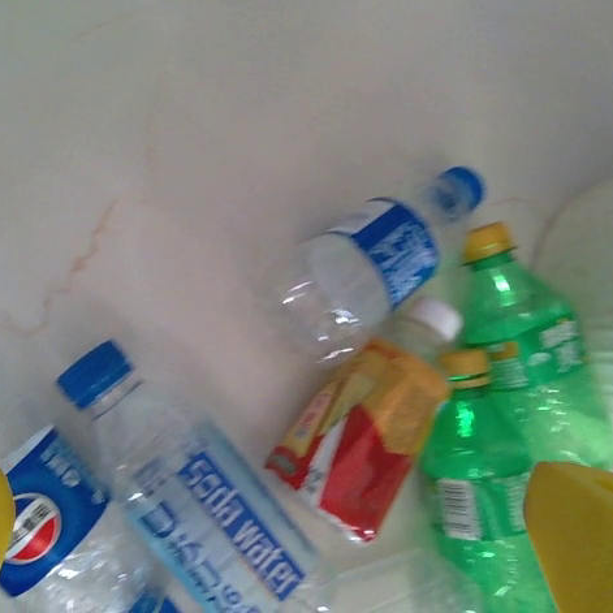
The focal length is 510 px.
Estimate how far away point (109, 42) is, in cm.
28.6
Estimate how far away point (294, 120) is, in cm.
31.3
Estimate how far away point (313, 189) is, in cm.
31.2
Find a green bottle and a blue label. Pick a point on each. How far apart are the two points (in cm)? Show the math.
Green bottle: at (475, 463), depth ≈ 26.4 cm
Blue label: at (385, 229), depth ≈ 26.0 cm
Offset in the image plane ≈ 13.0 cm
Depth offset = 26.4 - 26.0 = 0.4 cm
Total distance = √(offset in the image plane² + depth offset²) = √(13.0² + 0.4²) = 13.0 cm
